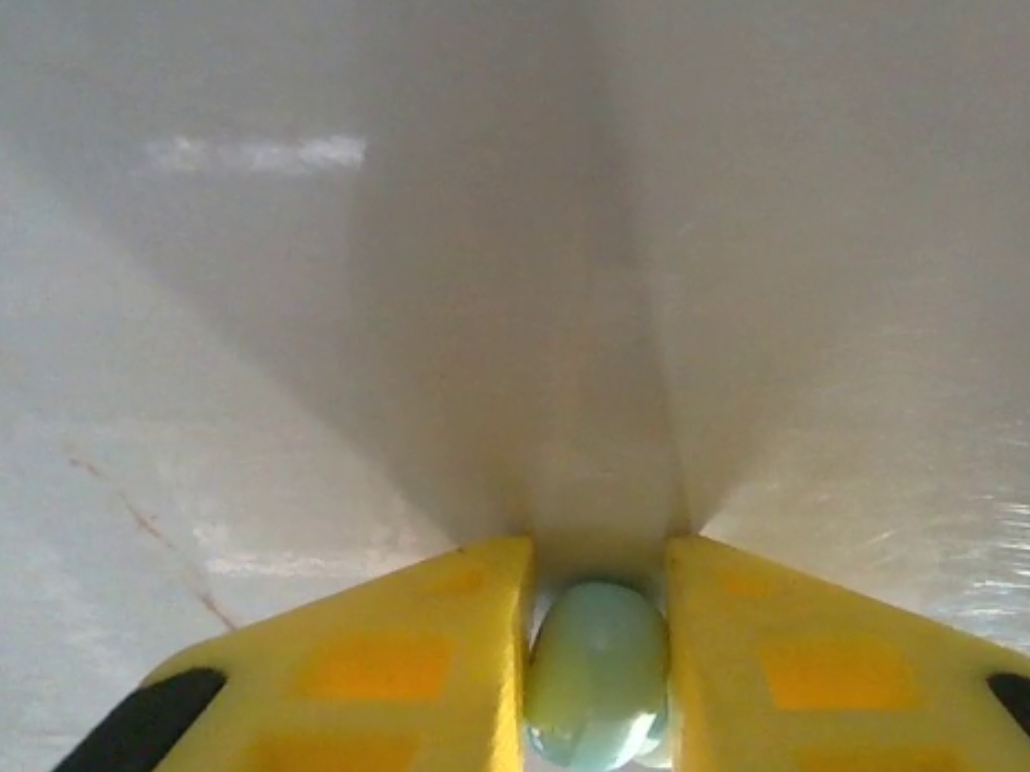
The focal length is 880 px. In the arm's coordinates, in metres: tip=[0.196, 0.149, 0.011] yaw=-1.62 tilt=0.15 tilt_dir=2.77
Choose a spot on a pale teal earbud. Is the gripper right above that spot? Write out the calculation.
Pale teal earbud: pixel (597, 670)
Spot straight below the gripper: (602, 577)
Error right in the image ≈ 0.000 m
Error up in the image ≈ 0.000 m
Image right, in the arm's axes = (cos(yaw), sin(yaw)) = (cos(-1.62), sin(-1.62)) = (-0.049, -0.999)
Image up, in the arm's axes = (-sin(yaw), cos(yaw)) = (0.999, -0.049)
Move = error right × image right + error up × image up = 0.000 × (-0.049, -0.999) + 0.000 × (0.999, -0.049) = (0.000, 0.000) m
Target = tip + move = (0.196, 0.149) + (0.000, 0.000) = (0.196, 0.149) m
Distance to move = √(0.000² + 0.000²) = 0.000 m
Lined up (within 0.02 m)? 0.000 < 0.02, so yes
